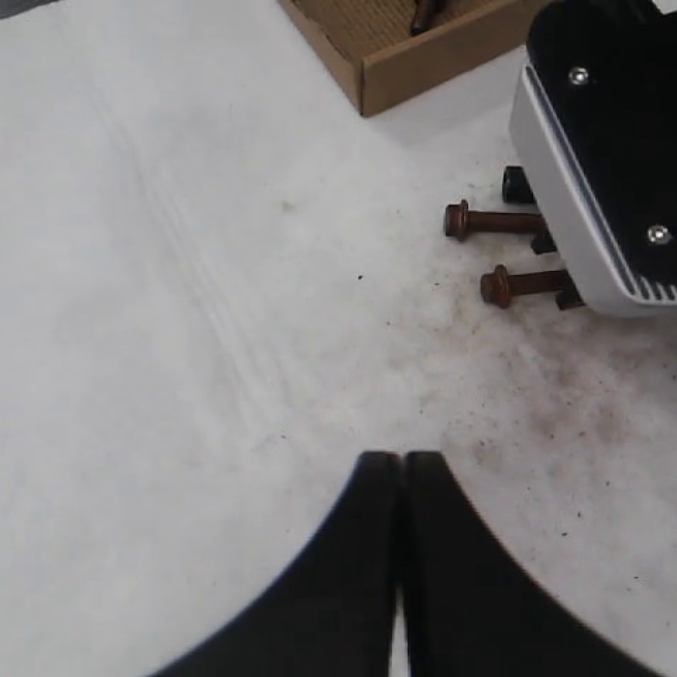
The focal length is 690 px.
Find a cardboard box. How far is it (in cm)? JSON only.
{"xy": [382, 66], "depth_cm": 34.3}
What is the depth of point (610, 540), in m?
0.281
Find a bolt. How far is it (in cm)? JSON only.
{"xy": [461, 222], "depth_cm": 32.9}
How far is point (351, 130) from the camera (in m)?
0.368
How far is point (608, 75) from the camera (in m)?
0.171
